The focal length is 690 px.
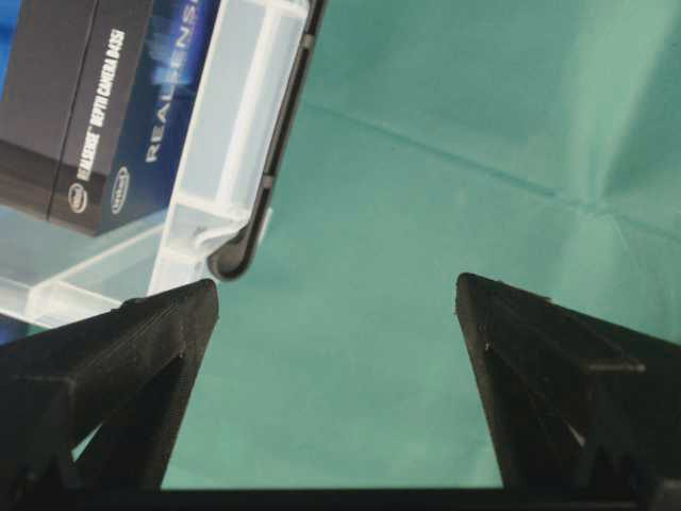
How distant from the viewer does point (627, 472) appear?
0.083m

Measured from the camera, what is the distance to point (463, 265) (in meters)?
0.399

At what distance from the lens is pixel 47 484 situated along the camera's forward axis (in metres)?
0.089

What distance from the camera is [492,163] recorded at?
38.5 cm

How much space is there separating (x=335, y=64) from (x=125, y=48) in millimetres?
143

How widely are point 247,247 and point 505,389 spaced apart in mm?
191

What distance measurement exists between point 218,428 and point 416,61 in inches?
9.94

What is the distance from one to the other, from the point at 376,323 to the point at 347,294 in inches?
0.96

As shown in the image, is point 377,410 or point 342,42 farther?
point 377,410

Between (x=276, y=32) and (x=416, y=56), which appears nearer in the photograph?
(x=276, y=32)

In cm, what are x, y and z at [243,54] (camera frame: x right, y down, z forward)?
(-3.0, -6.8, 22.4)

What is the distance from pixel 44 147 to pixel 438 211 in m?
0.211

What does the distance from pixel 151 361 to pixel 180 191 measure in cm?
12.0

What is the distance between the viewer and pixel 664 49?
14.28 inches

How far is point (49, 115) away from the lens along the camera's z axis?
10.95 inches

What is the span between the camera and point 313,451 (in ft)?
1.423

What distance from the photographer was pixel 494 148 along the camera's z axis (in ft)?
1.258

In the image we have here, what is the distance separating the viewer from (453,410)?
41.8 cm

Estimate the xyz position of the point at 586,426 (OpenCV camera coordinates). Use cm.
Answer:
(3.4, 2.2, 9.4)

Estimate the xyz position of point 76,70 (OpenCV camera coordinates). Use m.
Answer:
(-0.103, -0.076, 0.273)

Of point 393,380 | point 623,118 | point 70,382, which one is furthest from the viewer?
point 393,380

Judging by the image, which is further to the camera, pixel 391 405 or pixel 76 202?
pixel 391 405

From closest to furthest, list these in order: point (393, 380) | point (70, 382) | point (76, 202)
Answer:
point (70, 382), point (76, 202), point (393, 380)
